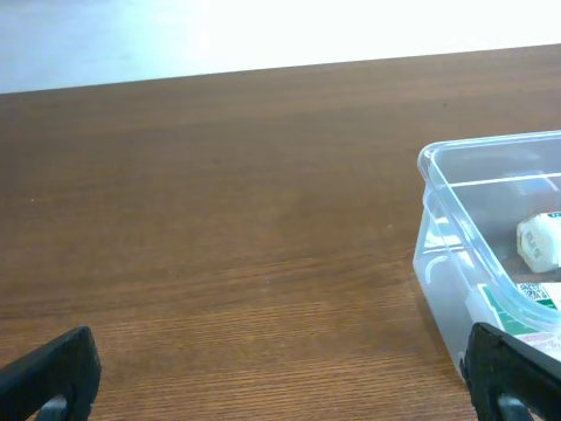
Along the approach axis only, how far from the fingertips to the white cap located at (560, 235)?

15.2 cm.

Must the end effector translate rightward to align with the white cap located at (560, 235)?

Yes.

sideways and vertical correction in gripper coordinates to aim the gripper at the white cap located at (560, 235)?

18.7 cm to the right and 5.5 cm down.

